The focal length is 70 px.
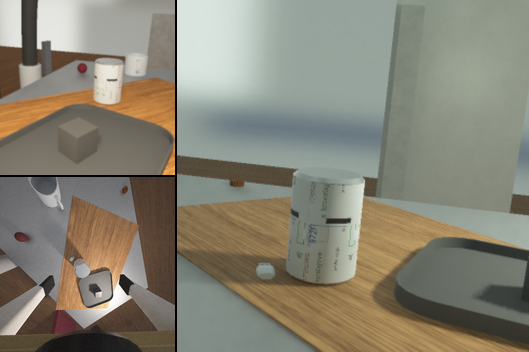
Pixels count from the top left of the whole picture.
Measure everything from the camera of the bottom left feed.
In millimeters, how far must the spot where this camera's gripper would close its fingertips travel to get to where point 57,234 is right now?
325

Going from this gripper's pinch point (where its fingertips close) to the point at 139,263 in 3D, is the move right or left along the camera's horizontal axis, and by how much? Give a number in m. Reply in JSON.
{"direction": "right", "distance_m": 0.408}

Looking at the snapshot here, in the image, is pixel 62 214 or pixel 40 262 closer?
pixel 62 214

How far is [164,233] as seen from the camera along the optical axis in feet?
4.281

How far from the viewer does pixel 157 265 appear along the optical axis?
1532 millimetres

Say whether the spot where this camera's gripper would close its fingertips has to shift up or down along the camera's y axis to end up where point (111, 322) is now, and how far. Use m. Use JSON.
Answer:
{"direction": "down", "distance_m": 1.542}

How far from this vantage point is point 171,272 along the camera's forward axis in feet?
5.660

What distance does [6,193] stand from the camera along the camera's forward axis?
0.258 meters

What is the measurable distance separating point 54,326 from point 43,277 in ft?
3.441

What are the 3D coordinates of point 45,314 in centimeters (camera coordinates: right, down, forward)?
(-76.9, 91.8, 122.5)

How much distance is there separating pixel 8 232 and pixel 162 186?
2002 mm

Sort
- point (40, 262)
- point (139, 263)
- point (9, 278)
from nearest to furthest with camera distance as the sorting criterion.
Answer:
point (40, 262)
point (139, 263)
point (9, 278)

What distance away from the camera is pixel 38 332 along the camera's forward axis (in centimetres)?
130.6

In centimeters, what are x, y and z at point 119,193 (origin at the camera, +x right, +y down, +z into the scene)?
(16.7, -37.0, 34.7)

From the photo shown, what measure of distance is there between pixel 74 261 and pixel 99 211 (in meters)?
0.298

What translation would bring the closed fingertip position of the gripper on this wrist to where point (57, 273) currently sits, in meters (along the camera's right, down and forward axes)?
(-0.180, 0.030, 0.286)

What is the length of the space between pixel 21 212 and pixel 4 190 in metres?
0.078

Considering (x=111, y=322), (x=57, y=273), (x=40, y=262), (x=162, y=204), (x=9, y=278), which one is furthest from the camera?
(x=111, y=322)

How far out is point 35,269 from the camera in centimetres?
36.2

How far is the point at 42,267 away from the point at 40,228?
196 millimetres

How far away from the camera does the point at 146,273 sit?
1.524m

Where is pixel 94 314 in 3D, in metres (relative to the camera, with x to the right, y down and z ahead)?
(0.063, 0.427, 0.574)

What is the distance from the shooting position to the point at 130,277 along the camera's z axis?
0.541m

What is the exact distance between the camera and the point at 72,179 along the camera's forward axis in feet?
0.948

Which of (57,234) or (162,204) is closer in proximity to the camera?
(57,234)

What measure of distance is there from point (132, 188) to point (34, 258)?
1.509m

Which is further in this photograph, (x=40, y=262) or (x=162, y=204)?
(x=162, y=204)
